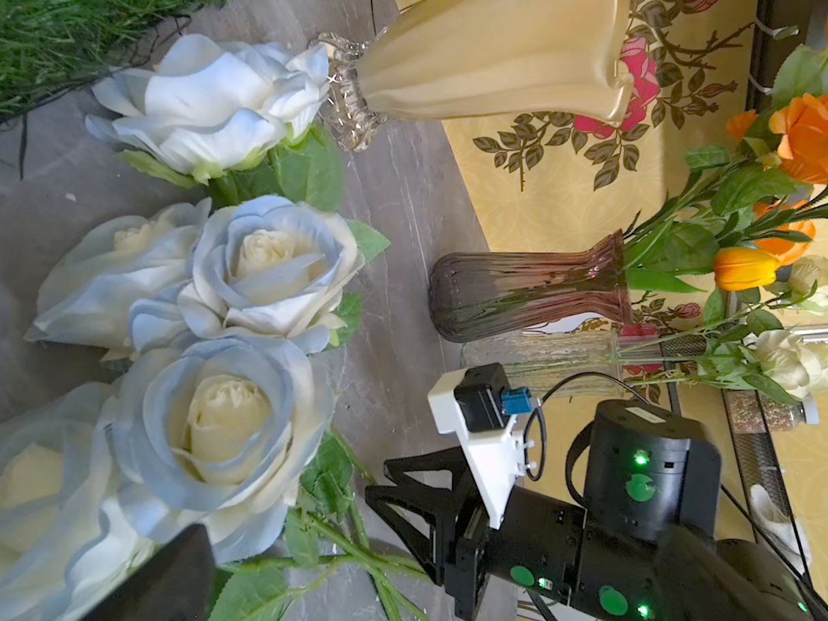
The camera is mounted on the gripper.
Ignoring left-right and up-down, how far ahead of the fingers along the gripper's axis is the cream-amber vase? Report lengths in inches.
About 10.8 in along the axis.
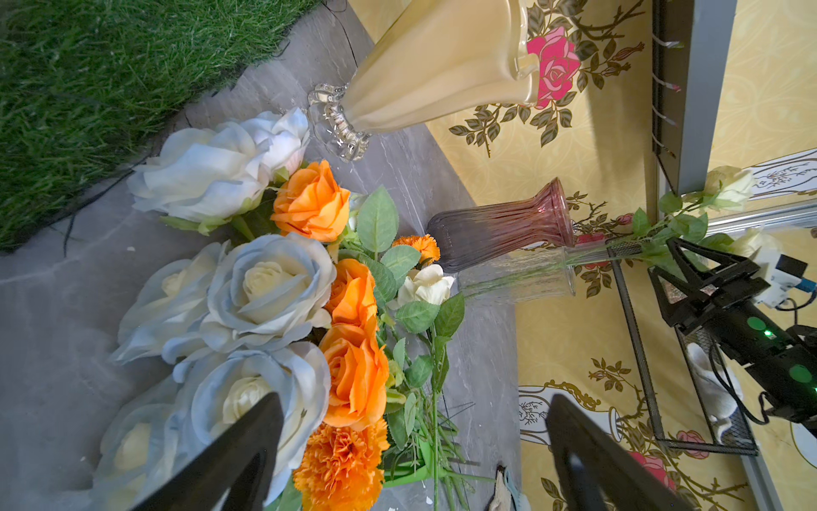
Ignoring left-right and up-down, how far ahead of the fingers along the gripper's axis is the marigold at (429,243)? Report lengths in inches.
About 10.4 in along the axis.
